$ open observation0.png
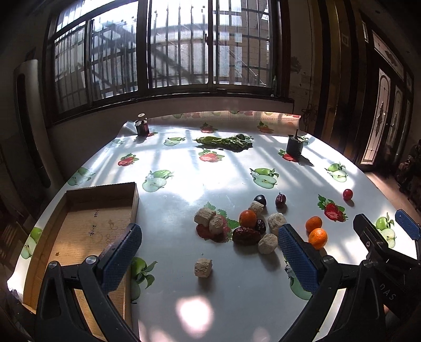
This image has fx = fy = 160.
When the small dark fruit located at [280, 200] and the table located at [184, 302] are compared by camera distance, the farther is the small dark fruit.
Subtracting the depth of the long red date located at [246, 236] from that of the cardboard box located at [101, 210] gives 5.7 centimeters.
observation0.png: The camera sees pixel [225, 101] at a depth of 123.9 centimeters.
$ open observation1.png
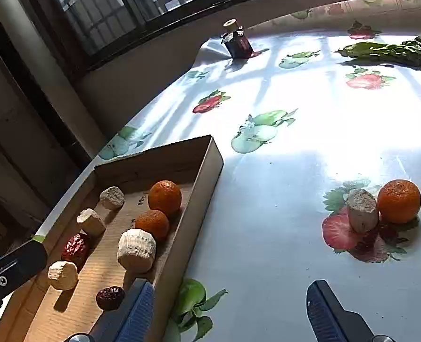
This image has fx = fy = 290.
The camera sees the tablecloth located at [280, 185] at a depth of 26.1 centimeters.
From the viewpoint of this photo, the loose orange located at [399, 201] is 16.4 centimeters away.
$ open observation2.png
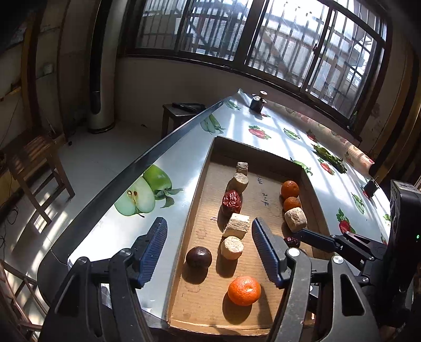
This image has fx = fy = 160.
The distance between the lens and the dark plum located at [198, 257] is 14.7 centimeters.
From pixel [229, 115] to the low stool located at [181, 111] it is 76.4 centimeters.
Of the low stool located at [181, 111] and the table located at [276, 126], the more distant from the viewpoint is the low stool.
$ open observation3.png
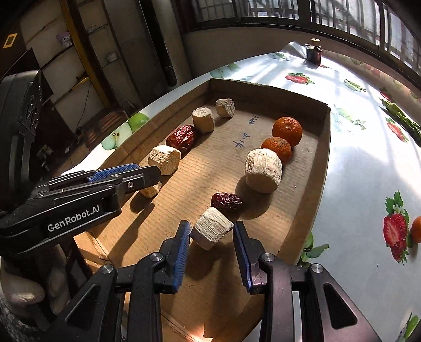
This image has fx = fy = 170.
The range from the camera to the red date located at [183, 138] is 18.7 centimeters.
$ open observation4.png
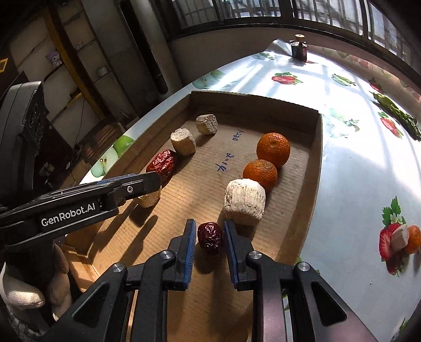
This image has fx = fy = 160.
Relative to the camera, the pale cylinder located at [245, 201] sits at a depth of 11.5 centimeters.
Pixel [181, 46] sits 127.4 centimeters from the camera.
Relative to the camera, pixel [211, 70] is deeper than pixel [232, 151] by 119.6 centimeters.
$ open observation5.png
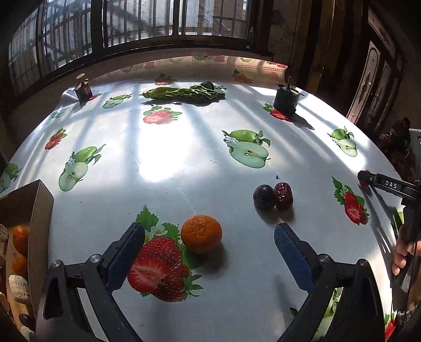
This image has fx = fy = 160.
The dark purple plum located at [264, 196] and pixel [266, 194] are 0.2 centimeters apart.
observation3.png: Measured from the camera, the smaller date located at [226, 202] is 13.1 centimeters away.
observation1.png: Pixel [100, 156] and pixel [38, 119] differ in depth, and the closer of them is pixel [100, 156].
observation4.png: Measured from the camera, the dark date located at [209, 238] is 11.9 centimeters away.
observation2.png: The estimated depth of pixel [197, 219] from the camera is 20.1 centimeters.
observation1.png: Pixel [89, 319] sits 22.4 centimeters from the camera.
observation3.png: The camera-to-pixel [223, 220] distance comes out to 11.2 centimeters.
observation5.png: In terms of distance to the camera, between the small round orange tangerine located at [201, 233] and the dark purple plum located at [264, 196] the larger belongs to the dark purple plum.
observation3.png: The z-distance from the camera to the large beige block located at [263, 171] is 12.8 centimeters.
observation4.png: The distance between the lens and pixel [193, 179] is 17.7 centimeters.
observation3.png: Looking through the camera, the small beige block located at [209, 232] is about 10.9 centimeters away.
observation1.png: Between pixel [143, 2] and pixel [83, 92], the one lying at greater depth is pixel [83, 92].
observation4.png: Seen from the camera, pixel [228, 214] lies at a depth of 12.4 centimeters.
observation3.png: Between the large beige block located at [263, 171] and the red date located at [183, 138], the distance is 10.1 centimeters.
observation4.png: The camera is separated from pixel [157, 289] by 5.2 centimeters.
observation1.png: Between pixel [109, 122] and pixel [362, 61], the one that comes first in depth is pixel [362, 61].
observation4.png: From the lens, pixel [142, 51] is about 115.4 centimeters away.
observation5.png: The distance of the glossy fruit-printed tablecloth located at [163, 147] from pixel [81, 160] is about 13.8 centimeters.
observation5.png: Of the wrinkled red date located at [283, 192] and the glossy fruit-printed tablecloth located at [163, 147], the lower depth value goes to the wrinkled red date.
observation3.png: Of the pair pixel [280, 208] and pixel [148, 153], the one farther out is pixel [148, 153].
